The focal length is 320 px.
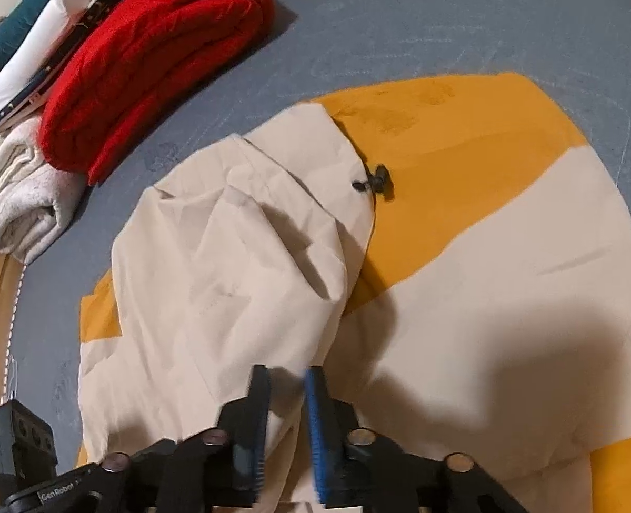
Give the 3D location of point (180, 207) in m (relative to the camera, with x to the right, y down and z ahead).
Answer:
(-0.116, -0.044, 0.263)

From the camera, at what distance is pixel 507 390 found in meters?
0.137

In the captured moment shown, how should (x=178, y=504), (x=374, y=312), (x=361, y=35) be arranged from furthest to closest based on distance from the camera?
(x=361, y=35) > (x=374, y=312) > (x=178, y=504)

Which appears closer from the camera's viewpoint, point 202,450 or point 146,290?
point 202,450

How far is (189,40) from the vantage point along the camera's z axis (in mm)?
432

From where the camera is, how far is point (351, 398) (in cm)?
17.8

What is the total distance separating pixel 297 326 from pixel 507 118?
0.209 metres

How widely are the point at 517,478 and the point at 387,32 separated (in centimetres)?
44.5

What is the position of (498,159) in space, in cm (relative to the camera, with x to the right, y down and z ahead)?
(12.4, -6.7, 18.9)

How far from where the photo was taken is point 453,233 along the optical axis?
0.187 metres

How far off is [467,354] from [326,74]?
1.106 ft

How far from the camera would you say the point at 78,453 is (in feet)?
0.973

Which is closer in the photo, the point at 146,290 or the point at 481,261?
the point at 481,261

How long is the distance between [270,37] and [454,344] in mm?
573

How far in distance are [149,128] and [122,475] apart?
70.8cm

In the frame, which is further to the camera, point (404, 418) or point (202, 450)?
point (404, 418)

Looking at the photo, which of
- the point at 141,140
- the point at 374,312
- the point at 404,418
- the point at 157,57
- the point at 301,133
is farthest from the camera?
the point at 141,140

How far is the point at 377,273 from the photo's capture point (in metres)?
0.203

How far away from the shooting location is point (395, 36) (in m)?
0.318

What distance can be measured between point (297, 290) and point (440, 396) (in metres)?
0.097

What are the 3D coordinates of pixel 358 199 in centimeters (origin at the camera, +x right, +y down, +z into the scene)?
(3.0, -4.0, 22.3)

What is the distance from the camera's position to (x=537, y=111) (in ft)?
0.597

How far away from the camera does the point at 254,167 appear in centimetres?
26.3
